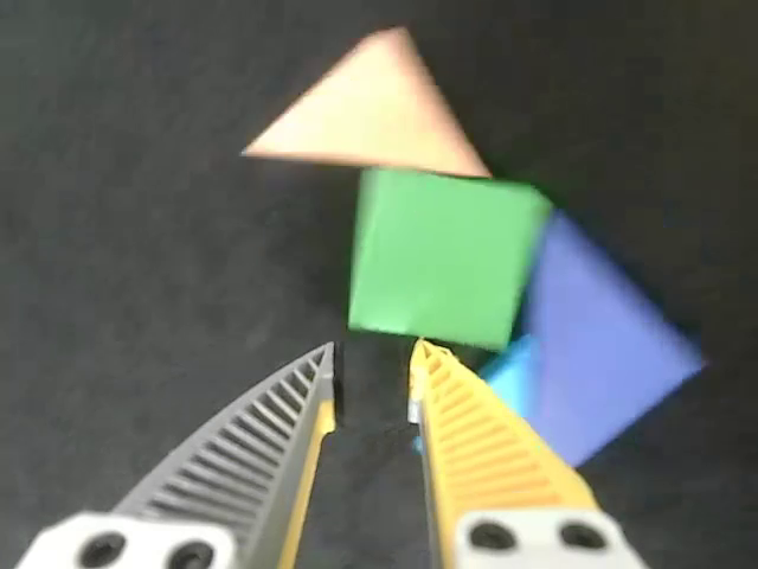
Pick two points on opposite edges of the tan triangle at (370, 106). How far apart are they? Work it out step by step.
True size ≈ 2.6 cm
Edge pixels: (366, 164), (377, 32)
Apparent size = √((377 − 366)² + (164 − 32)²) = 132 px
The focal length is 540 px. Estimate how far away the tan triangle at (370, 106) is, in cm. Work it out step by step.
Depth = focal length × true size / apparent size = 540 × 2.6 / 132 = 10.6 cm
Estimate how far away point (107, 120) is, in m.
0.118
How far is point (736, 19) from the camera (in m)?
0.099
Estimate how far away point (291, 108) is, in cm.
11.3
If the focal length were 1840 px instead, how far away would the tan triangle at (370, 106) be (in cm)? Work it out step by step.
Depth = focal length × true size / apparent size = 1840 × 2.6 / 132 = 36.2 cm
